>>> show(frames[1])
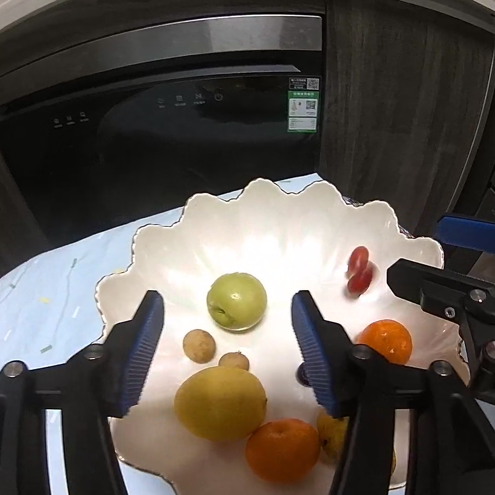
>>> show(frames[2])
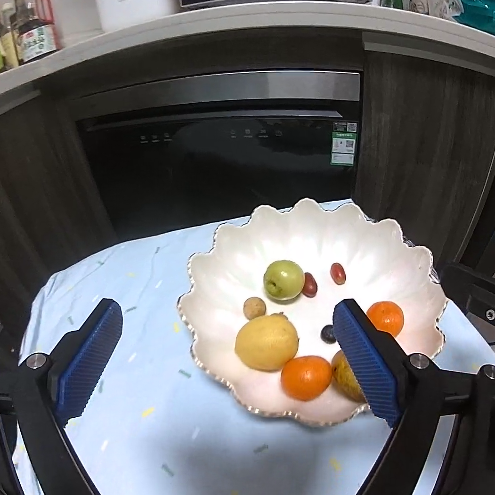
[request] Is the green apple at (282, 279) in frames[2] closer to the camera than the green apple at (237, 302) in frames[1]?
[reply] no
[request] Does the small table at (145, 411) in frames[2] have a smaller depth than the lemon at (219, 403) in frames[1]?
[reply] no
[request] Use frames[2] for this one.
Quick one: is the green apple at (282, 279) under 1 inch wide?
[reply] no
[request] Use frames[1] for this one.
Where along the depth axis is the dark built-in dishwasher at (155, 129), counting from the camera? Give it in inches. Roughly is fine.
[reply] 16 inches
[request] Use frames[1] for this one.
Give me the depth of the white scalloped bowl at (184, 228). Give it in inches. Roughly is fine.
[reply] 10 inches
